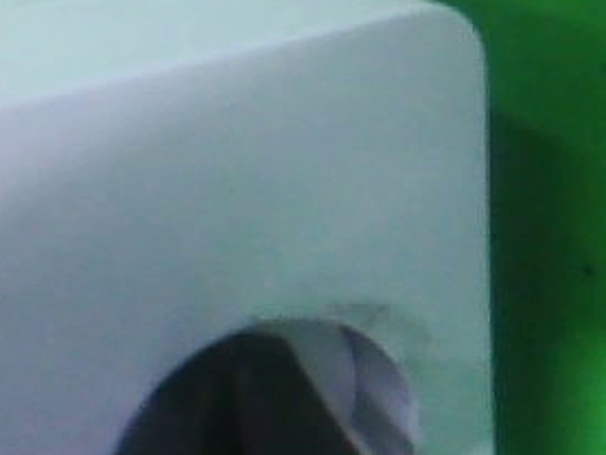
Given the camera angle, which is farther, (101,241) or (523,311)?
(523,311)

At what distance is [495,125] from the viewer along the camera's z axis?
0.467 ft

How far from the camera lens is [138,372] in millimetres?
104

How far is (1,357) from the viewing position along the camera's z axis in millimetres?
96

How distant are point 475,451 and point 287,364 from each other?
33 millimetres

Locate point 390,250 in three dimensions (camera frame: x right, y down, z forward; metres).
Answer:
(0.009, 0.002, 0.115)

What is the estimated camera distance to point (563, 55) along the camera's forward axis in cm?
12.7

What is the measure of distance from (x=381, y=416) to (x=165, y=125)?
0.147ft

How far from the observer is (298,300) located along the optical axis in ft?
0.365

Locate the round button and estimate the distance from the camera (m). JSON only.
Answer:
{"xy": [370, 399], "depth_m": 0.123}

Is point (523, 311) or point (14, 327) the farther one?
point (523, 311)

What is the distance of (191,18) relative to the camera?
0.111 metres

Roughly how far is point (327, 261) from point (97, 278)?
0.025m

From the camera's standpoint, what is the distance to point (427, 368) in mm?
123

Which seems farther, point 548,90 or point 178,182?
point 548,90

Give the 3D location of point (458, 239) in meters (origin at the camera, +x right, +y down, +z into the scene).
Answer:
(0.016, 0.001, 0.119)

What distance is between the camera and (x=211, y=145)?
10.1 centimetres

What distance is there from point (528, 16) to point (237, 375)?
0.055m
